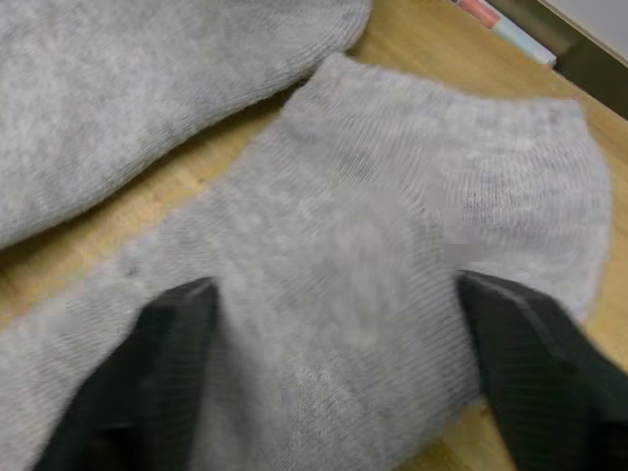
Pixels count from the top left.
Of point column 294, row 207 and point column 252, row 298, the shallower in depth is point column 252, row 298.
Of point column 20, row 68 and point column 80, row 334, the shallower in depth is point column 80, row 334.
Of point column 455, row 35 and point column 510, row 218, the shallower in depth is point column 510, row 218.
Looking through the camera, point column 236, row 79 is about 14.7cm away.
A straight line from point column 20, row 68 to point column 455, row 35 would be 16.8cm long.
